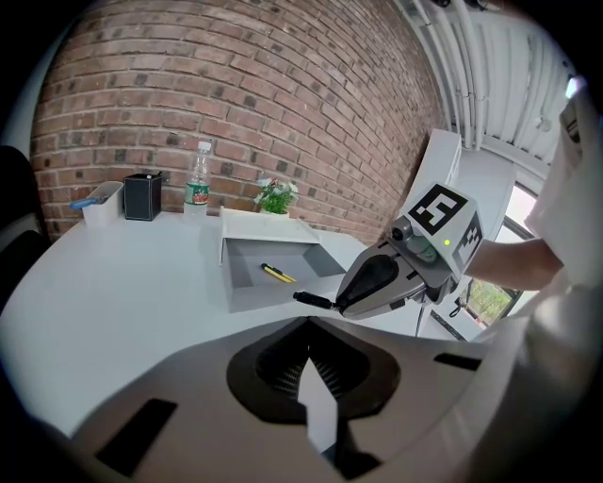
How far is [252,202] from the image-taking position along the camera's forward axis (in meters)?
0.52

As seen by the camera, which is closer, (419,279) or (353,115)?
(419,279)

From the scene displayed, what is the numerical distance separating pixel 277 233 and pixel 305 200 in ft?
1.23

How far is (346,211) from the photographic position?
0.84m

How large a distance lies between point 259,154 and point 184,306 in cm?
49.1

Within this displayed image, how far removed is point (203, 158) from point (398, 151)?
114.1 centimetres

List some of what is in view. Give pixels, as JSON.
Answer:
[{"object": "black pen holder", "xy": [143, 196]}]

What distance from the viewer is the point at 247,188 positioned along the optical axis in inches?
18.94

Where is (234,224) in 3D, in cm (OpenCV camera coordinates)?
(-14.9, -4.0, 28.2)

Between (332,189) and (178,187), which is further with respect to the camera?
(332,189)

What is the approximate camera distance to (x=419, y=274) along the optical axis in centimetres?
12.6

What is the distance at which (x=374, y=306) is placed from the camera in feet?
0.47

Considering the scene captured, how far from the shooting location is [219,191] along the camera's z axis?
0.43 m

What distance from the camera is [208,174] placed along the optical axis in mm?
322

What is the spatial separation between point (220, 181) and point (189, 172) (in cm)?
12.8

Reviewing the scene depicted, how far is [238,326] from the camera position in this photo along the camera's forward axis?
0.17 metres

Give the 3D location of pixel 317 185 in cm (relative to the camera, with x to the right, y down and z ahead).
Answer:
(5.8, -27.2, 63.4)

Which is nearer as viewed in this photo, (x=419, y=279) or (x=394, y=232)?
(x=419, y=279)
